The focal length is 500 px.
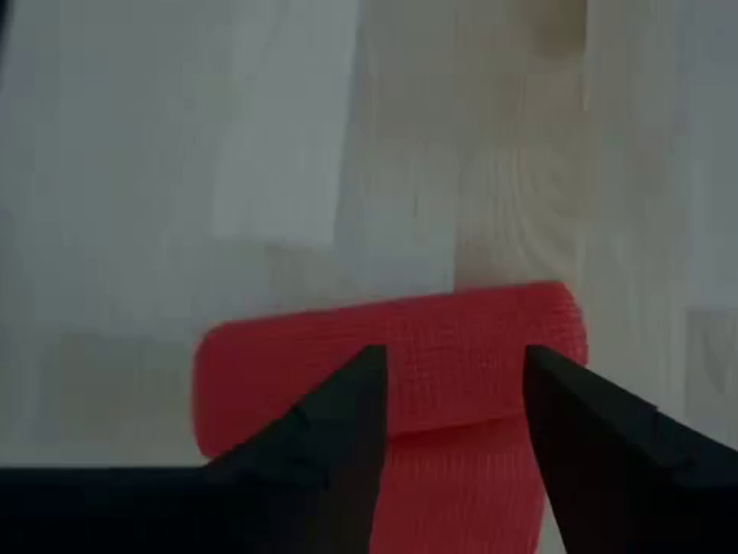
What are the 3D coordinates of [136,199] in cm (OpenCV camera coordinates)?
(-7.8, -2.6, 17.4)

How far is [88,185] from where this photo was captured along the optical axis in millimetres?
175

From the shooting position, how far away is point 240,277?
17.1 centimetres

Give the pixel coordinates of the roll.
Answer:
(391,362)

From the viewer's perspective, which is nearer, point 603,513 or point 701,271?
point 603,513

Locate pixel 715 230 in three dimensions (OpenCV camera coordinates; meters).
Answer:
(0.128, -0.017, 0.173)

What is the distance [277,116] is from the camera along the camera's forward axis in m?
0.178

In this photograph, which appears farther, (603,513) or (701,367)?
(701,367)

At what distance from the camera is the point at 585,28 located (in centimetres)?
18.2

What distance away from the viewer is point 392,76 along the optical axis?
18.0 centimetres

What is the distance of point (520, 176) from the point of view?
17.6cm

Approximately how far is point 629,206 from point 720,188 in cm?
3.7

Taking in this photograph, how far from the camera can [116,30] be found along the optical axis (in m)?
0.182

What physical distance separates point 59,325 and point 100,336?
1.4cm

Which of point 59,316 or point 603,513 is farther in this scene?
point 59,316

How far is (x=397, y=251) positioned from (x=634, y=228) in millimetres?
87

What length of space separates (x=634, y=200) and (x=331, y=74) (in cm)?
11.9

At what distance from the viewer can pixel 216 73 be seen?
18.0 centimetres
